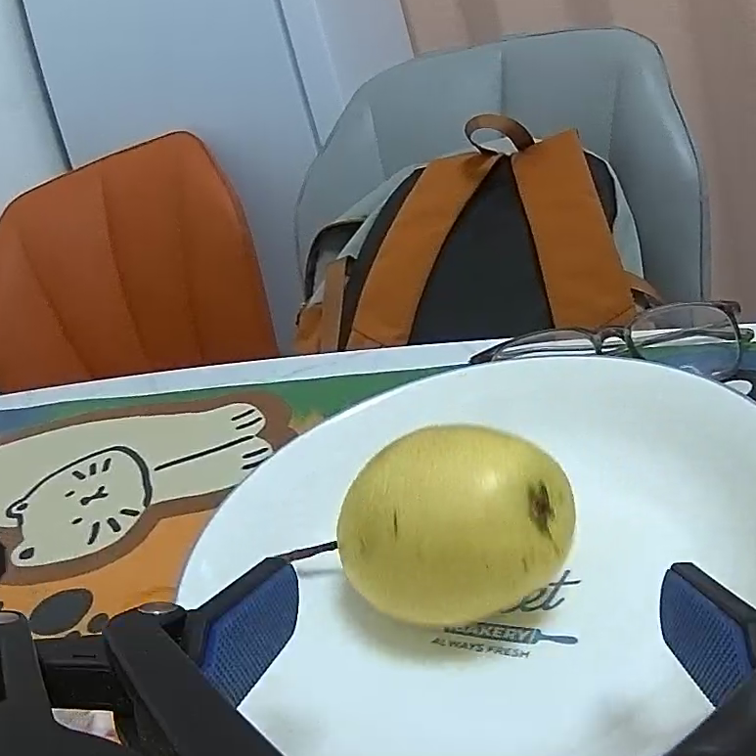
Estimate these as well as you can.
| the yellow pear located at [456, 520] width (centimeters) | 7.0 |
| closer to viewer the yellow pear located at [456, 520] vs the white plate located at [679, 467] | yellow pear |
